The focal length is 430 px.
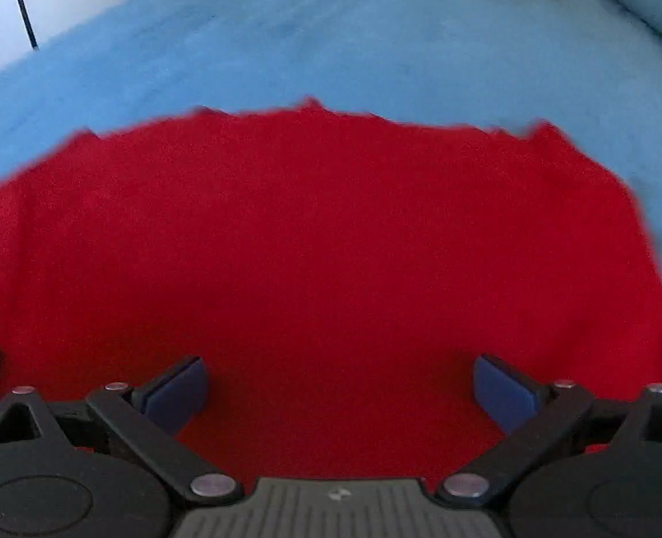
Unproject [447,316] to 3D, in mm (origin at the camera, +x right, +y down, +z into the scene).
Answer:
(46, 19, 167)

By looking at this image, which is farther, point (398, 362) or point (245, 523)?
point (398, 362)

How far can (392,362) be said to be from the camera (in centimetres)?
15.9

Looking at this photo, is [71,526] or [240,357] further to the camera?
[240,357]

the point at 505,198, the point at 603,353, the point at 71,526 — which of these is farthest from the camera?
the point at 505,198

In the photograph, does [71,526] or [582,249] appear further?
[582,249]

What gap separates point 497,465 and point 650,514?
0.092 feet

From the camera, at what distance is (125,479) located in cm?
5.6

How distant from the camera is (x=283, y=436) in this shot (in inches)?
5.73

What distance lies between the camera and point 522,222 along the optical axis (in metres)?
0.194

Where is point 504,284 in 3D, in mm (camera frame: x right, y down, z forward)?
(74, 7, 173)

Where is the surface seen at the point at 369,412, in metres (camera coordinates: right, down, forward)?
(0.014, 0.051, 0.148)

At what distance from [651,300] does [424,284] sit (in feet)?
0.354

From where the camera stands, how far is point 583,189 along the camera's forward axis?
204 millimetres

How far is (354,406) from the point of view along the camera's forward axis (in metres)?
0.150

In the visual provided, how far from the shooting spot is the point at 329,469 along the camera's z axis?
13.7 cm

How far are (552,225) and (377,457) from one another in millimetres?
137

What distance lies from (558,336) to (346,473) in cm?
9.8

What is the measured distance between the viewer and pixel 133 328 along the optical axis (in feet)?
0.597

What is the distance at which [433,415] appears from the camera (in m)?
0.144

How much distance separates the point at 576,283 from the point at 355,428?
0.114 meters

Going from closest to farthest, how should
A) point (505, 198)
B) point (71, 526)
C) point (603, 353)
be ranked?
point (71, 526)
point (603, 353)
point (505, 198)
